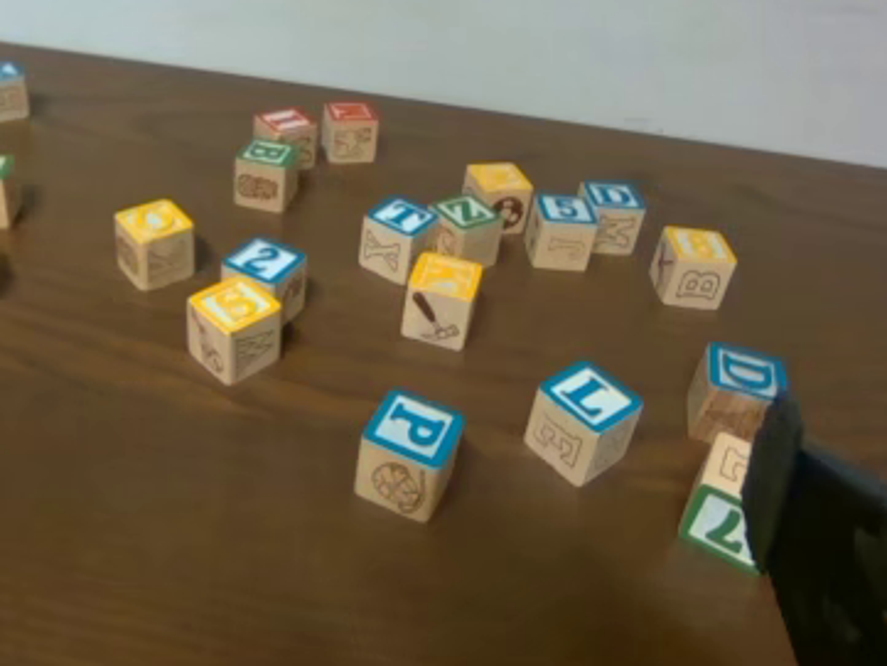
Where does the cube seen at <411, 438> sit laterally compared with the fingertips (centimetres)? right 2.4 centimeters
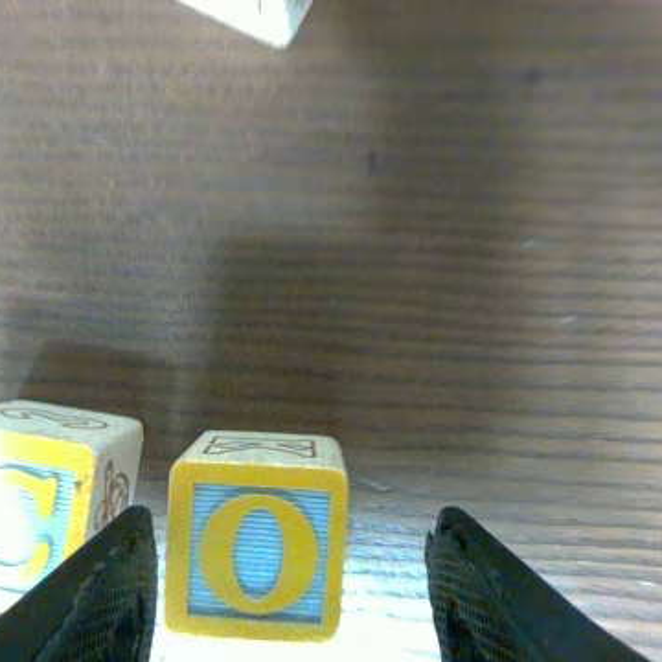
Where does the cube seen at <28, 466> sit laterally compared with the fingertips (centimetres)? left 4.2 centimeters
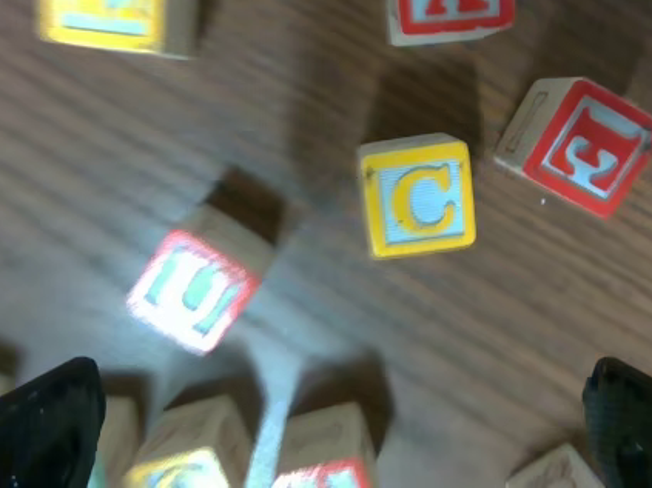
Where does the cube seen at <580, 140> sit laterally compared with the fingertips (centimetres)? right 6.6 centimeters
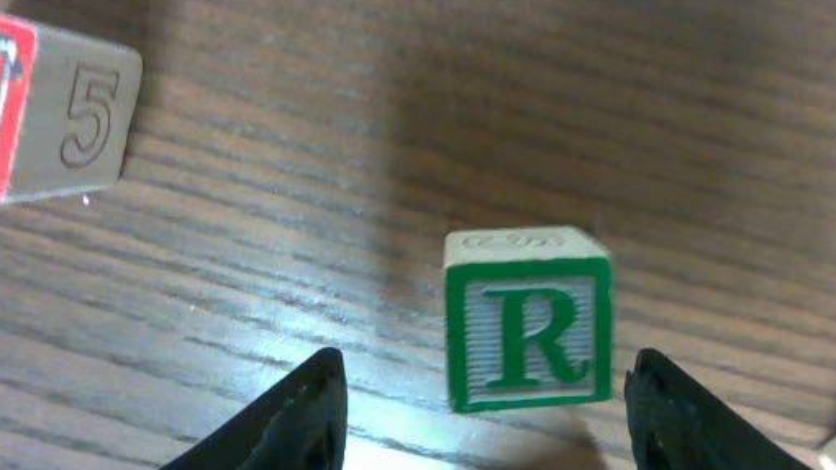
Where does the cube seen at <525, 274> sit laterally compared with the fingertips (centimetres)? right 0.8 centimeters
